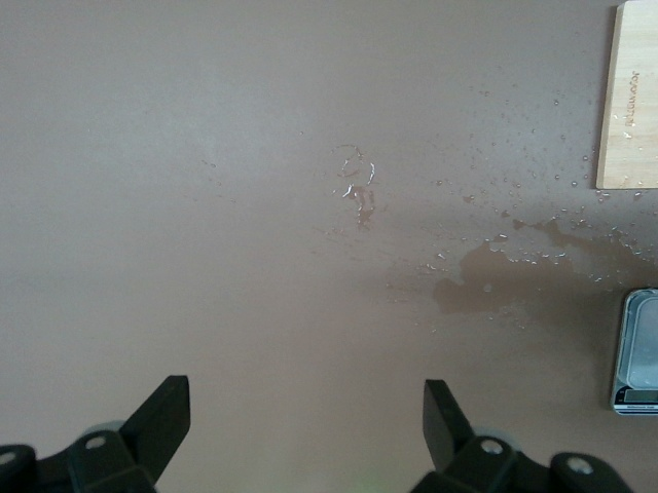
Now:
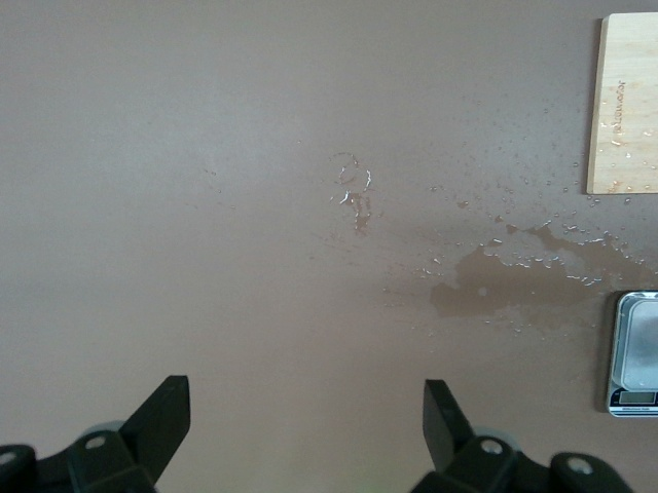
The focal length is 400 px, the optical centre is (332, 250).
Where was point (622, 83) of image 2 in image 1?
[636, 74]
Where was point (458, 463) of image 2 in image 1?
on the gripper
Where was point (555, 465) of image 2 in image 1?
on the gripper
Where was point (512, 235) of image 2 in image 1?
[519, 230]
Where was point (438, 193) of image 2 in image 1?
[443, 187]
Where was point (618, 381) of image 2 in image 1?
[623, 379]
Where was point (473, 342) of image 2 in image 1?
[477, 339]
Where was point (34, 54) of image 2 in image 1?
[26, 40]
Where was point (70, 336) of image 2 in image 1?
[67, 330]
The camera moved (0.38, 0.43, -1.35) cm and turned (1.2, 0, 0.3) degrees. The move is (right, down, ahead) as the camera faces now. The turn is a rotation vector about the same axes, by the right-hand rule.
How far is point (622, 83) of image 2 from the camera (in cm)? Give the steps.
Match in image 1: (636, 74)
Lens distortion: small
Corrected for the turn = (636, 74) rotated by (-1.2, 0, -0.3) degrees = (632, 82)
Disparity in x = 632 − 622 = 10 px
Pixels from centre = 632 − 332 = 300 px
Depth = (focal length × move right − pixels from centre × move ahead) / disparity = (400 × 0.38 − 300 × (-1.35)) / 10 = (152 − (-405)) / 10 = 557 / 10 = 55.7 cm
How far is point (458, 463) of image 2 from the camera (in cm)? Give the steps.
Match in image 1: it moves with the camera, so can't triangulate
Depth ≈ 10.6 cm
